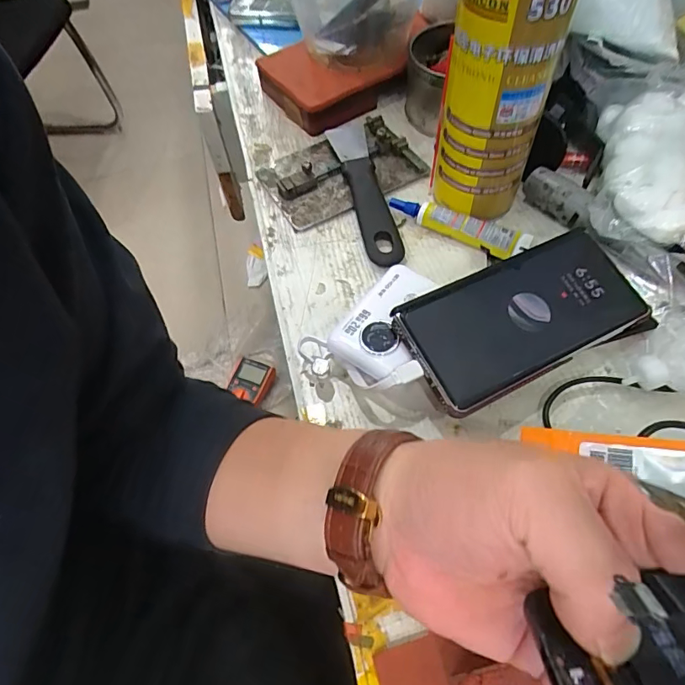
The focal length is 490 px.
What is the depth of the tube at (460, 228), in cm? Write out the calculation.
Edge pixels: (388, 199), (528, 248)
Actual size: about 11.3 cm
Size in the image = sqrt((528 - 388)^2 + (248 - 199)^2) = 148 px
Distance = focal length * actual size / size in the image = 490 * 11.3 / 148 = 37.4 cm
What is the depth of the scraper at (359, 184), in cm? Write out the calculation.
Edge pixels: (342, 124), (391, 266)
Actual size: about 12.2 cm
Size in the image = sqrt((391 - 342)^2 + (266 - 124)^2) = 150 px
Distance = focal length * actual size / size in the image = 490 * 12.2 / 150 = 39.9 cm
